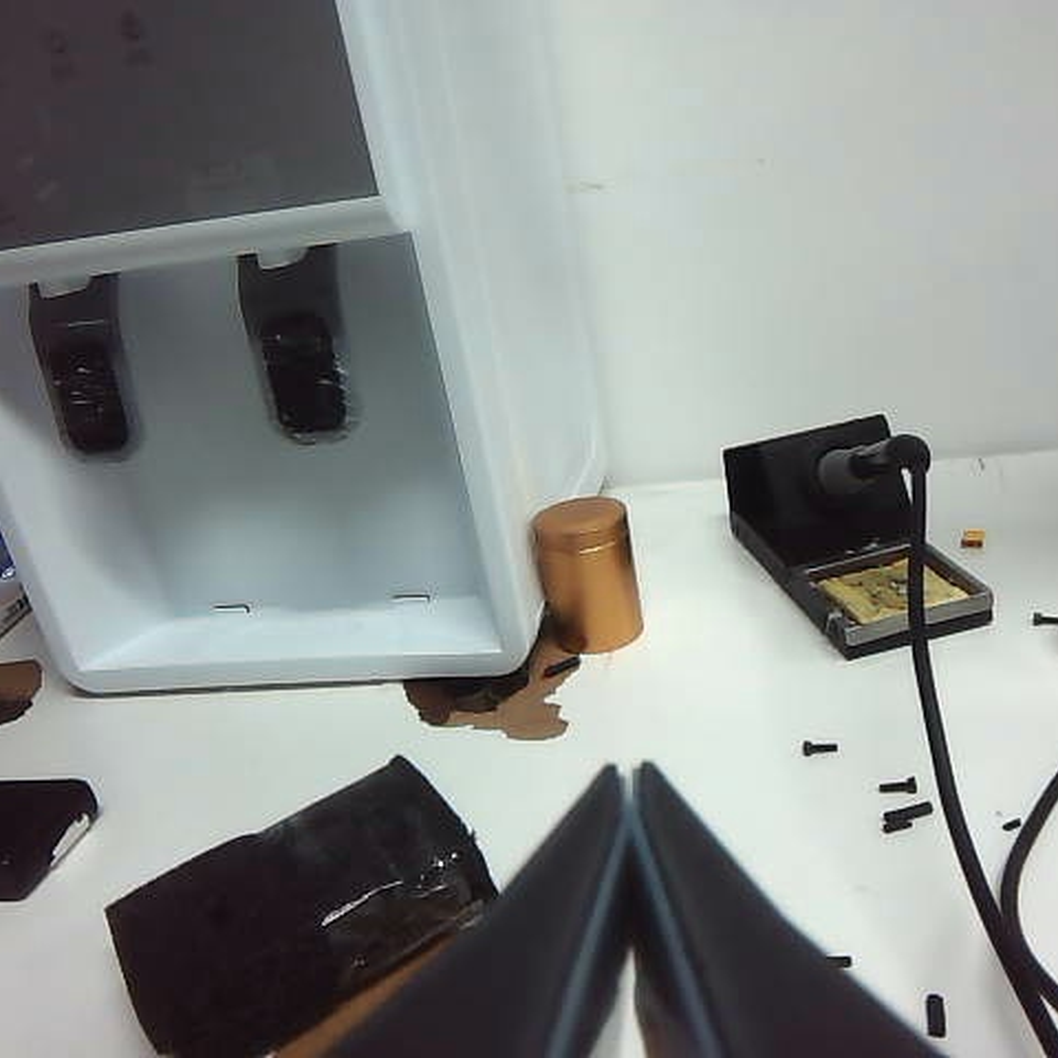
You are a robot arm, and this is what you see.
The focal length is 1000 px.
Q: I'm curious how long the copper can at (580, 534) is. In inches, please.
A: 2.9 inches, roughly.
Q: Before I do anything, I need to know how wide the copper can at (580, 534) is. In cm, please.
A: 4.3 centimetres or so.
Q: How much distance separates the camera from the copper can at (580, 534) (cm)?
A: Around 44.9 centimetres.
